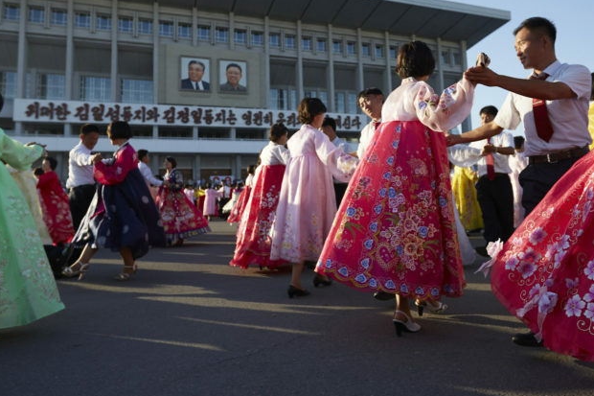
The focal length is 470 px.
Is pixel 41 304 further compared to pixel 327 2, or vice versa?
pixel 327 2

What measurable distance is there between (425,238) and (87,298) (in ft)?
9.99

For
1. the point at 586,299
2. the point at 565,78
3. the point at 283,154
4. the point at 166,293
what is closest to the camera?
the point at 586,299

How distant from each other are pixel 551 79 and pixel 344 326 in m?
1.95

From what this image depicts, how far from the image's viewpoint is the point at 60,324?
338 cm

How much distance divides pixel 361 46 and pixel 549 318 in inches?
1522

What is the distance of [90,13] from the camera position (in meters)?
31.4

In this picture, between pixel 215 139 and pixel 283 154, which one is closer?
pixel 283 154

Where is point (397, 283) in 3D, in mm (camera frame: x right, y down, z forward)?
(574, 477, 2664)

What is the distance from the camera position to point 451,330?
9.39ft

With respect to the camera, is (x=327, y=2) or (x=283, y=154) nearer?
(x=283, y=154)

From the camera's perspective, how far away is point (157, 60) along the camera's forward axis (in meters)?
32.1

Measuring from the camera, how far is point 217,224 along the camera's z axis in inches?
633

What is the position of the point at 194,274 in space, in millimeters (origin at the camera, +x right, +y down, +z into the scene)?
(-1126, 839, 5423)

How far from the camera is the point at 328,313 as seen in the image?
3.41 m

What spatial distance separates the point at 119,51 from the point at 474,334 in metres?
34.6

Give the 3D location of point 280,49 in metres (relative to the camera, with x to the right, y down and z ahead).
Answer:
(-1.27, -11.65, 35.63)

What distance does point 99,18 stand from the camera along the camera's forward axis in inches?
1247

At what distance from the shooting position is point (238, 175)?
34001 mm

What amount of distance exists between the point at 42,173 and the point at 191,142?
25541 mm

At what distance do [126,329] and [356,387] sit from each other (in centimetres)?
178

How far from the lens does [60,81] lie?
32.9 metres

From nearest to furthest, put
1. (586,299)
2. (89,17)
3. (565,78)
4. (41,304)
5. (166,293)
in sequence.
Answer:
(586,299) → (565,78) → (41,304) → (166,293) → (89,17)
